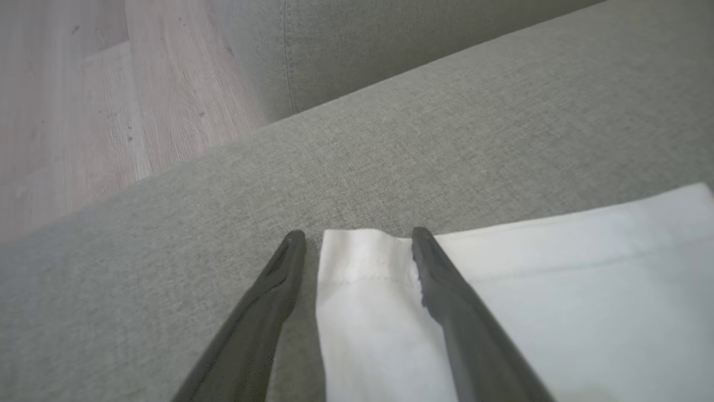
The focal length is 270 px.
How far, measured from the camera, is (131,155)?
21.80 inches

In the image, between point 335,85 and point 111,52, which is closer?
point 335,85

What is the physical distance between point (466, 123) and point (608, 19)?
109 millimetres

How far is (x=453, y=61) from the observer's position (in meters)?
0.153

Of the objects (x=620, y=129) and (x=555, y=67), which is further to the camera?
(x=555, y=67)

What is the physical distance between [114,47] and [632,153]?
1.013 m

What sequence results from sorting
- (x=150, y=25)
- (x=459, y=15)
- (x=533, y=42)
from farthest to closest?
1. (x=150, y=25)
2. (x=459, y=15)
3. (x=533, y=42)

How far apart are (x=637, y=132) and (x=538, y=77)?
0.164 ft

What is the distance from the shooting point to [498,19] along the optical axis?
29.0 centimetres

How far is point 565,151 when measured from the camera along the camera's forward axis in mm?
113

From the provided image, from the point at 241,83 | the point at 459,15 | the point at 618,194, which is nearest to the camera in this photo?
the point at 618,194

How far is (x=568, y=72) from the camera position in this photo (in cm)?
13.3

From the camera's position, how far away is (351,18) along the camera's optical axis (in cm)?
24.0

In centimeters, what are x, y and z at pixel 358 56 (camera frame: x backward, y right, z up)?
(-26.5, 0.2, 15.3)

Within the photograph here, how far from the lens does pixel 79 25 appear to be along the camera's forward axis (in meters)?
0.710

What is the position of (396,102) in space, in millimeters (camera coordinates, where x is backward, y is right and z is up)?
(-173, 25, 71)

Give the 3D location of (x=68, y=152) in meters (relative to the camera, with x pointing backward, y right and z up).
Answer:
(-0.563, -0.628, 0.132)

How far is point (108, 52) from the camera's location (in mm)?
662

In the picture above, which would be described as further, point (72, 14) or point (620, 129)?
point (72, 14)

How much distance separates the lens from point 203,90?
1.986 ft

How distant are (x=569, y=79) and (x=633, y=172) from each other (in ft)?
0.187

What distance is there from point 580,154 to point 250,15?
291 mm
